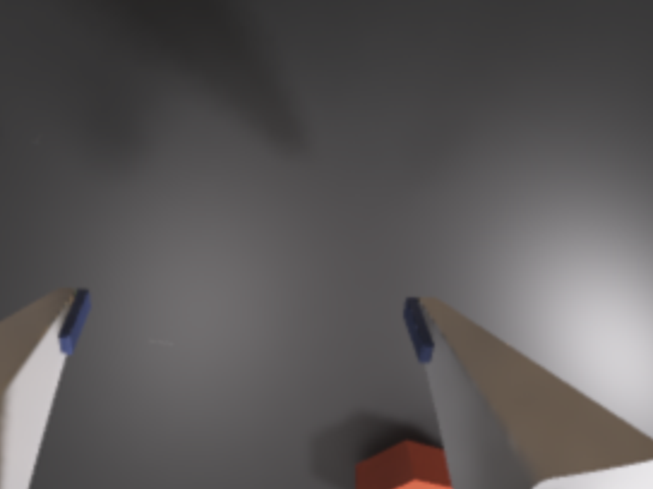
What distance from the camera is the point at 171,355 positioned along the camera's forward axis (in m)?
0.167

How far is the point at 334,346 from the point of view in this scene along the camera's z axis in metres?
0.169

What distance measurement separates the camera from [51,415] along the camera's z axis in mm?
177

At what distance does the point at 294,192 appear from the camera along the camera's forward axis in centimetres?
14.6

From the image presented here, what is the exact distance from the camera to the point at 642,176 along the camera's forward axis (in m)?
0.153

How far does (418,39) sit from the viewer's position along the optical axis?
131mm

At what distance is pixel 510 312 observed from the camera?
0.555 ft

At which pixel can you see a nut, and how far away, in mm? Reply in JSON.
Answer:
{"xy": [404, 480], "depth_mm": 177}

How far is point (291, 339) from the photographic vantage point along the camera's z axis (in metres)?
0.167
